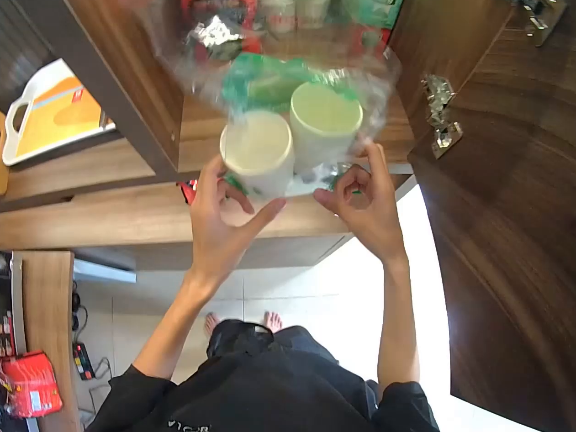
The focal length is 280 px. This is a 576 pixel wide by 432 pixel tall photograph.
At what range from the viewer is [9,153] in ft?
1.106

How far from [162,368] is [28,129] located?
0.628 meters

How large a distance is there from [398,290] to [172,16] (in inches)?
18.73

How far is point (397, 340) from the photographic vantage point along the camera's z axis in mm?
338

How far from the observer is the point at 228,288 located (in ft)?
4.737

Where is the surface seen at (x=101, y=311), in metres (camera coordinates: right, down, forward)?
(-1.107, 0.571, 1.336)

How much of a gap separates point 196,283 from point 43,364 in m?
0.820

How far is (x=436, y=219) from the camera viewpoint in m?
0.342

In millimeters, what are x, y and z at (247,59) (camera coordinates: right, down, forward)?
(-28, -133, 208)

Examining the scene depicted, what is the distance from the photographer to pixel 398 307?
32.8 cm

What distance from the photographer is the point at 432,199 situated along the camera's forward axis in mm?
346

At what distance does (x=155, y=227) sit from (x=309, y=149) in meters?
0.671

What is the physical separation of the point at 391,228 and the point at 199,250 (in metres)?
0.217

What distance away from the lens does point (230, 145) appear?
26.4 centimetres

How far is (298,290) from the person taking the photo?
153.3 centimetres

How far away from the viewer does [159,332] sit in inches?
12.19

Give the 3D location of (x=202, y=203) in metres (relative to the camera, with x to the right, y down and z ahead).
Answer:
(-0.090, -0.013, 0.286)

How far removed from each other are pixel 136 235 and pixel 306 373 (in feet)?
2.168
